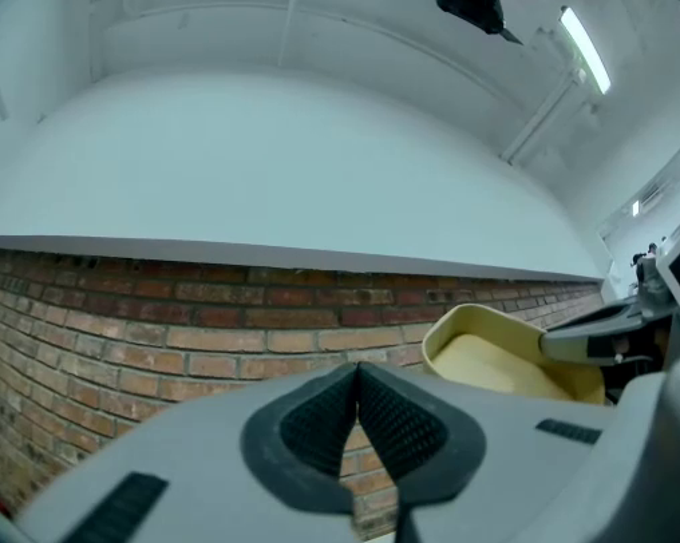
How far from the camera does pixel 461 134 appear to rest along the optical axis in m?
1.373

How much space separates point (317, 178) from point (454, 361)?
1.728 ft

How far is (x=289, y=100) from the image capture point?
2.515ft

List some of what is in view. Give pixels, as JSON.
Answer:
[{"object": "container", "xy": [501, 360]}]

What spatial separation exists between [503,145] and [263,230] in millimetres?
2722

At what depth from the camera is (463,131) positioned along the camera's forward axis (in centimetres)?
148.7

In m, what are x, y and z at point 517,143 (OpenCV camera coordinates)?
(1.699, -1.242, 1.335)

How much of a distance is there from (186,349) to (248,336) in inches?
5.71

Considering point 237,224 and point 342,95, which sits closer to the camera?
point 237,224

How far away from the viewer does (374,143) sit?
73.5cm

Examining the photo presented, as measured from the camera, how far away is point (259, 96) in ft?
2.383

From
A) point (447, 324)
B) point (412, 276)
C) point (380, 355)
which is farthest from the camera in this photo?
point (412, 276)

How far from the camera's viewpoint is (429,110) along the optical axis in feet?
4.652

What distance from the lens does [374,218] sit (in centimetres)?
50.9

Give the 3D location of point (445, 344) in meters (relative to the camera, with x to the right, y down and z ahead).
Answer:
(0.114, 0.081, 0.199)

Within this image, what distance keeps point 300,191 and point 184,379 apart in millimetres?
509

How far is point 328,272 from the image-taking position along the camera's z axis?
21.99 inches
